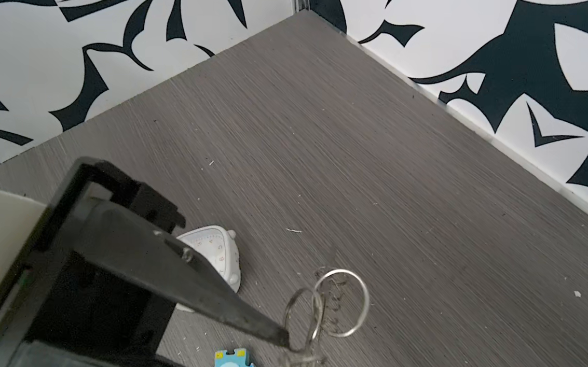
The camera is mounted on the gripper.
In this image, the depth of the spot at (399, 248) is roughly 0.46 metres.
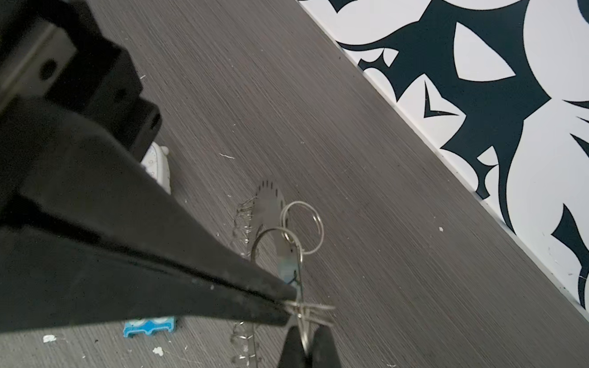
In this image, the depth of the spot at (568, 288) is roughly 0.50 metres.
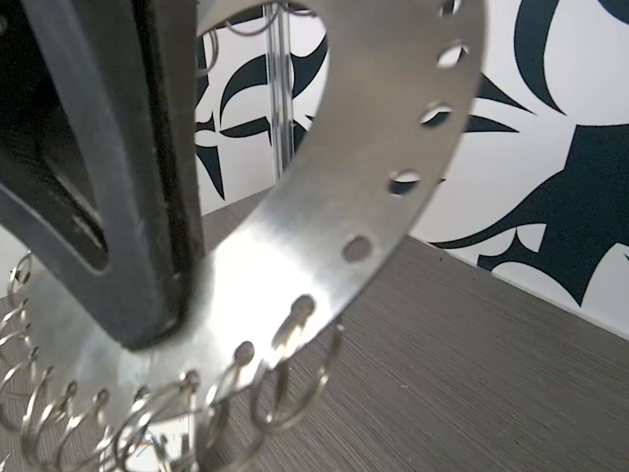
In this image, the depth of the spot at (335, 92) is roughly 0.09 metres.
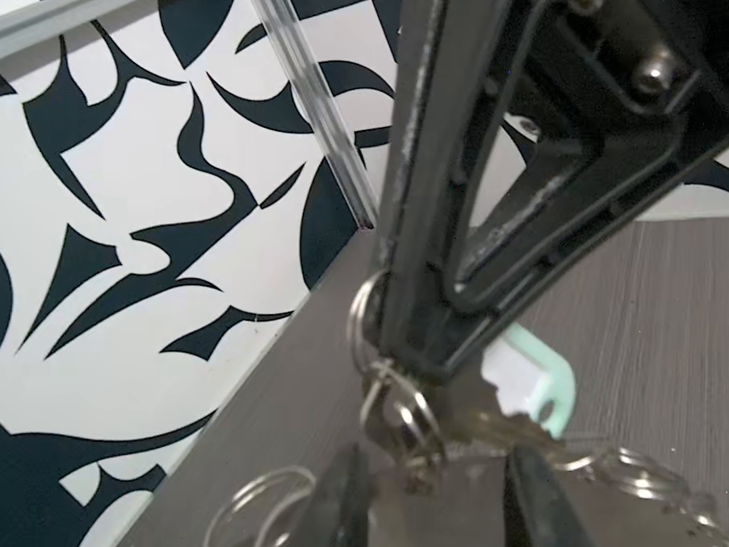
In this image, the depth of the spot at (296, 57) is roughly 0.75 metres.
